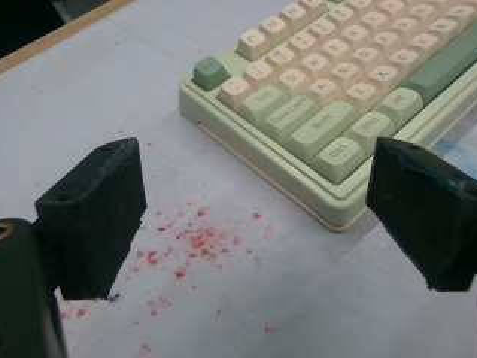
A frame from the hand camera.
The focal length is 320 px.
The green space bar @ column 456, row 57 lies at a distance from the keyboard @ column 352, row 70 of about 6 cm.
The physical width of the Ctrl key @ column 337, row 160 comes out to 2 cm.
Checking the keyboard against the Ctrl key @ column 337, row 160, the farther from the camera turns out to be the keyboard.
